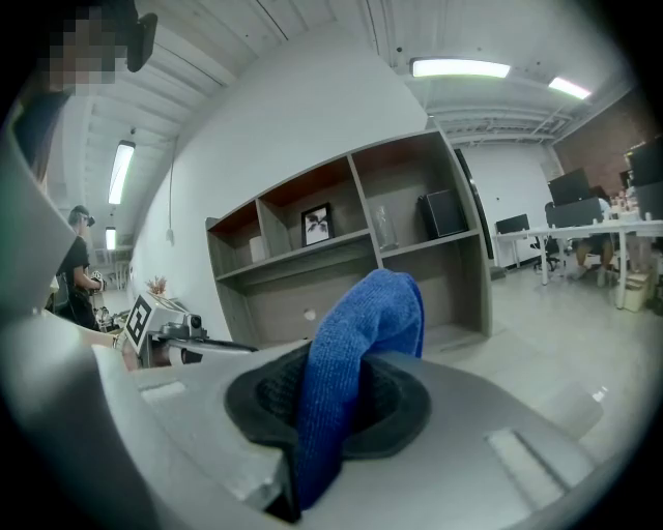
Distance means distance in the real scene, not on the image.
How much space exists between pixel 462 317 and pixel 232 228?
37.79 inches

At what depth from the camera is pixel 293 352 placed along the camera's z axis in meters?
0.085

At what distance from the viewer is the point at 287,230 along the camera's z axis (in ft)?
1.908

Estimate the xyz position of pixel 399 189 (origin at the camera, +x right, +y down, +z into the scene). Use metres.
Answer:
(0.214, -0.239, 0.450)

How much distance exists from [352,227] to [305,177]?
21.5cm

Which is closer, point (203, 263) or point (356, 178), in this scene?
point (356, 178)

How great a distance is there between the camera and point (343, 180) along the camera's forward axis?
1.591 feet

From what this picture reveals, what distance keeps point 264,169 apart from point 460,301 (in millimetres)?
957

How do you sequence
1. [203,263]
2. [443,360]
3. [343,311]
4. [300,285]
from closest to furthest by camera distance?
1. [343,311]
2. [443,360]
3. [300,285]
4. [203,263]

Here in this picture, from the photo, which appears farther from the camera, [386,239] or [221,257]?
[221,257]

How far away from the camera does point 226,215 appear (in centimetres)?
50.4

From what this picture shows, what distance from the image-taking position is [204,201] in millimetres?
814

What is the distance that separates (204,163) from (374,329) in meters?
1.428

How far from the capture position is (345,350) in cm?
7.3

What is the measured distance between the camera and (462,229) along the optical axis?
0.325 m

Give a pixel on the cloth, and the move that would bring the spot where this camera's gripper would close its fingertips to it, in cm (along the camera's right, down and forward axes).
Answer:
[356,348], offset (2.0, -0.8, -3.0)

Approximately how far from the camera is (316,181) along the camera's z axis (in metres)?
0.458

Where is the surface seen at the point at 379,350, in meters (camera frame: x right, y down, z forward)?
(0.030, 0.055, 0.089)
